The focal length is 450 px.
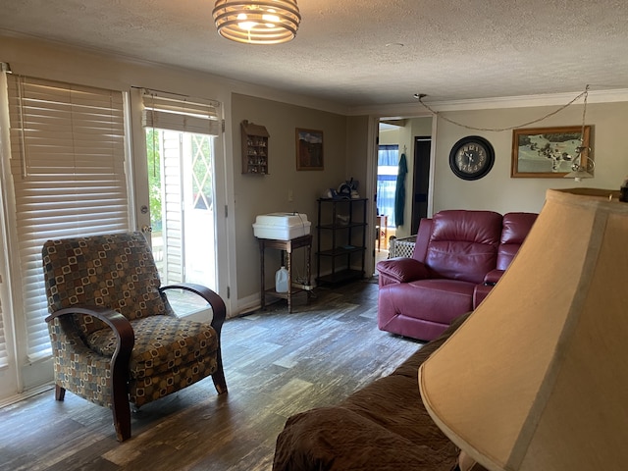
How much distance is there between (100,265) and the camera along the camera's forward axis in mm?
2779

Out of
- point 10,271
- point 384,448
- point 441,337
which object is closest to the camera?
point 384,448

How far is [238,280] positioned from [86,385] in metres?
2.05

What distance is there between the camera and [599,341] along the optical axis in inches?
17.9

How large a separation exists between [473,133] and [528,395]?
17.0 feet

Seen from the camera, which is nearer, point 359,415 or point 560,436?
point 560,436

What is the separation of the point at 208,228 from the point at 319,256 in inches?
71.7

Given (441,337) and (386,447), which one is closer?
(386,447)

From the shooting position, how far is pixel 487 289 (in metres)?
3.36

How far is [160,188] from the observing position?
14.0 ft

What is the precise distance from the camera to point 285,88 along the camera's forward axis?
454 centimetres

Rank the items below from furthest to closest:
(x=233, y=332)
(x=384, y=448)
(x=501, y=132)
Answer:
1. (x=501, y=132)
2. (x=233, y=332)
3. (x=384, y=448)

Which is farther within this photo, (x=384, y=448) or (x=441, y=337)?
(x=441, y=337)

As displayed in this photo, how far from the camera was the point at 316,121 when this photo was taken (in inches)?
210

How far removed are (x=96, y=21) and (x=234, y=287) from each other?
257 cm

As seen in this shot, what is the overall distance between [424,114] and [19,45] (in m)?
4.14

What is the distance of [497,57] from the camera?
3.18 m

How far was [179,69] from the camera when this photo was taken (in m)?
3.59

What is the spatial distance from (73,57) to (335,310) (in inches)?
122

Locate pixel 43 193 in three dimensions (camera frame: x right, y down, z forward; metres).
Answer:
(-1.68, -0.26, 2.82)

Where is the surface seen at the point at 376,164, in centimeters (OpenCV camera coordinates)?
(81, -92, 585)

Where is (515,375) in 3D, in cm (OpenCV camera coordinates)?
(22, 16, 50)

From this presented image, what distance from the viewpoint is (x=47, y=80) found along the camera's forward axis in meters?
2.81
